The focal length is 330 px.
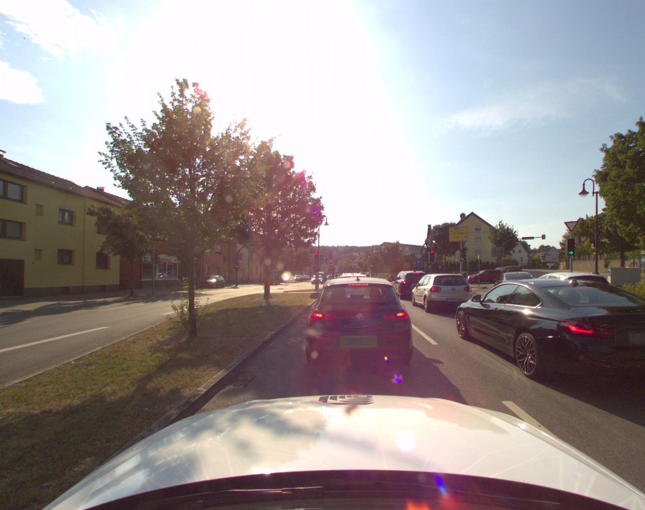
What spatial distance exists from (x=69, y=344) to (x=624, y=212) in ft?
61.9

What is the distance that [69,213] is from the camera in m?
24.3

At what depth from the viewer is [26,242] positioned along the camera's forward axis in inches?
829

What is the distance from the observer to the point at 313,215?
17.2m

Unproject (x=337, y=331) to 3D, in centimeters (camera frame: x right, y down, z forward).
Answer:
(24, 113, 485)

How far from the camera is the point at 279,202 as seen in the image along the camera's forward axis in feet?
61.6

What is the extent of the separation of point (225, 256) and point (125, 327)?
1745 inches

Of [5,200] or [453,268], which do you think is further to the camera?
[453,268]

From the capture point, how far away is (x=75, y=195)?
972 inches

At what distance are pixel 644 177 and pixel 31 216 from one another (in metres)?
31.8

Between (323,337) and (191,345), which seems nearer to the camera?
(323,337)

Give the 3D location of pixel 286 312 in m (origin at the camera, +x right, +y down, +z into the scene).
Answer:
(-1.23, 2.05, 11.76)

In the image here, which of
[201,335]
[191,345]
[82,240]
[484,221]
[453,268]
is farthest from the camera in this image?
[484,221]

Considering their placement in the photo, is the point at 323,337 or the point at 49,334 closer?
the point at 323,337

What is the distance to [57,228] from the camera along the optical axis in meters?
23.3

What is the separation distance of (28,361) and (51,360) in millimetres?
341

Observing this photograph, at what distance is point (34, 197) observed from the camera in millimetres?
21647

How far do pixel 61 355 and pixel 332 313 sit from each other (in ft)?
17.6

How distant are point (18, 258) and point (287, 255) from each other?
58089 millimetres

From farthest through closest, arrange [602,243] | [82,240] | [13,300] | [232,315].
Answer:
1. [82,240]
2. [602,243]
3. [13,300]
4. [232,315]

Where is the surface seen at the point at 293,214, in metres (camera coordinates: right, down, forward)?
(-1.30, -1.86, 15.76)

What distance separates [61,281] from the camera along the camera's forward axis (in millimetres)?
23424

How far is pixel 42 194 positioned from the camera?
72.9 ft
